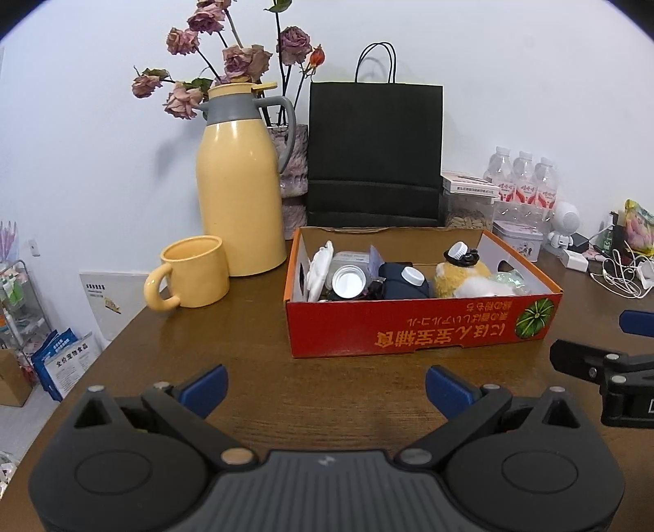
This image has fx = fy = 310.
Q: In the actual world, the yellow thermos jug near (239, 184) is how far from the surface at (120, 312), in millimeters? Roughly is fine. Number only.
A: 891
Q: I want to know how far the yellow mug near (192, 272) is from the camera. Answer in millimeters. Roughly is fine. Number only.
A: 381
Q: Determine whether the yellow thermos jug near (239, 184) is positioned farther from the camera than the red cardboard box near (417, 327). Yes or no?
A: yes
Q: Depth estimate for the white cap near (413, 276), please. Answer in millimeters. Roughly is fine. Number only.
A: 367
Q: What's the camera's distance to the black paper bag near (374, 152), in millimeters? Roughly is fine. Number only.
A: 519
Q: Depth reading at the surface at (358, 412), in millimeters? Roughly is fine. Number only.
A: 254
